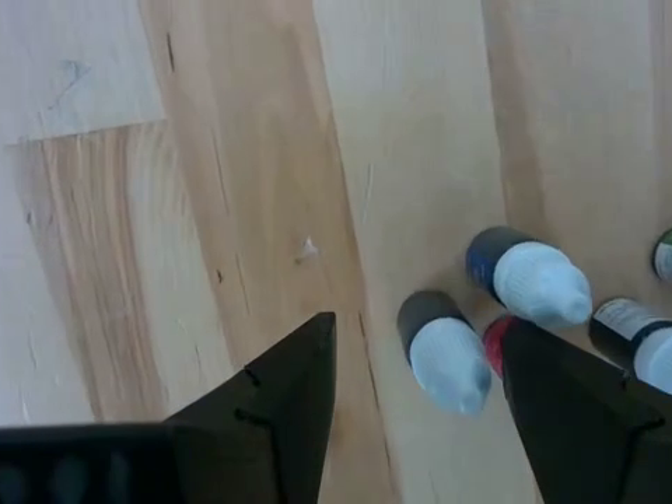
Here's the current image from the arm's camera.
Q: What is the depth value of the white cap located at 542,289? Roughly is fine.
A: That's 96 mm.
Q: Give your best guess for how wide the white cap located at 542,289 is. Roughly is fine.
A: Around 22 mm, I'd say.
